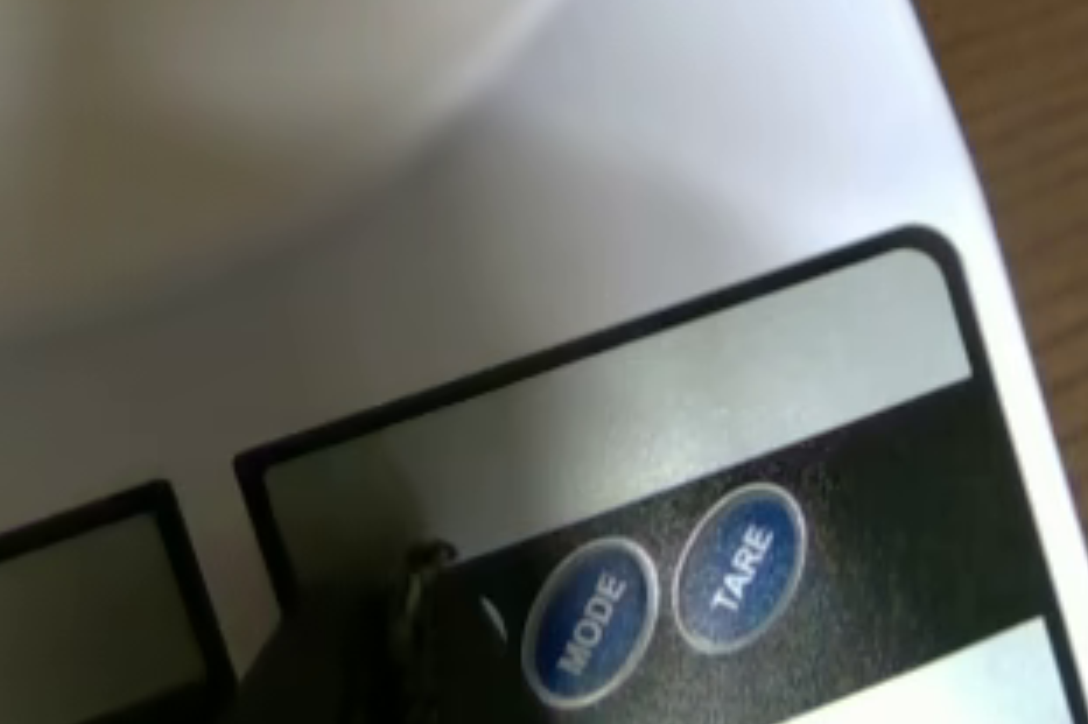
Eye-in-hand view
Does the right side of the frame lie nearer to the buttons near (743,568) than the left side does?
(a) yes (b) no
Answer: a
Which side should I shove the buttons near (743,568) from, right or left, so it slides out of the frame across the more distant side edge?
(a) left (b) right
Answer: b
